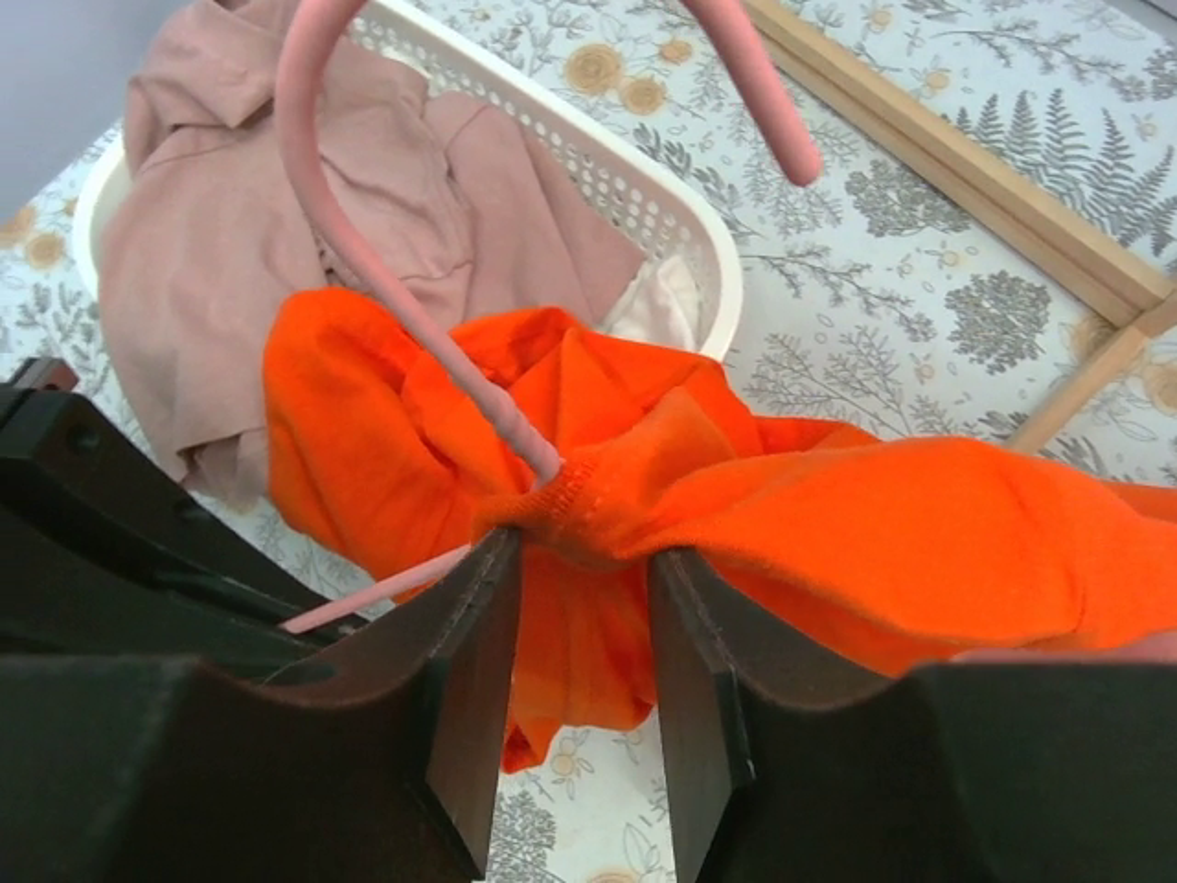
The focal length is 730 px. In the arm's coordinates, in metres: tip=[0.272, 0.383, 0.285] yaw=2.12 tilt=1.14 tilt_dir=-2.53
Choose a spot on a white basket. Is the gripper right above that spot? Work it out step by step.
White basket: pixel (648, 203)
Going straight down, the gripper lands at: (582, 542)
Gap right in the picture ≈ 0.007 m
Gap up in the picture ≈ 0.205 m
Picture right, in the arm's axes = (cos(yaw), sin(yaw)) = (cos(2.12), sin(2.12)) = (-0.522, 0.853)
Picture up, in the arm's axes = (-sin(yaw), cos(yaw)) = (-0.853, -0.522)
Move = gap right * picture right + gap up * picture up = 0.007 * (-0.522, 0.853) + 0.205 * (-0.853, -0.522) = (-0.179, -0.101) m
Target = tip + move = (0.272, 0.383) + (-0.179, -0.101) = (0.093, 0.282) m
Distance to move = sqrt((-0.179)^2 + (-0.101)^2) = 0.206 m
Lined up (within 0.02 m)? 0.206 >= 0.02, so no
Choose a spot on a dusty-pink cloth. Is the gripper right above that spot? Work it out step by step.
Dusty-pink cloth: pixel (468, 206)
Going straight down, the gripper lands at: (582, 542)
Gap right in the picture ≈ -0.087 m
Gap up in the picture ≈ 0.200 m
Picture right, in the arm's axes = (cos(yaw), sin(yaw)) = (cos(2.12), sin(2.12)) = (-0.522, 0.853)
Picture up, in the arm's axes = (-sin(yaw), cos(yaw)) = (-0.853, -0.522)
Move = gap right * picture right + gap up * picture up = -0.087 * (-0.522, 0.853) + 0.200 * (-0.853, -0.522) = (-0.125, -0.179) m
Target = tip + move = (0.272, 0.383) + (-0.125, -0.179) = (0.147, 0.204) m
Distance to move = sqrt((-0.125)^2 + (-0.179)^2) = 0.218 m
Lined up (within 0.02 m)? 0.218 >= 0.02, so no
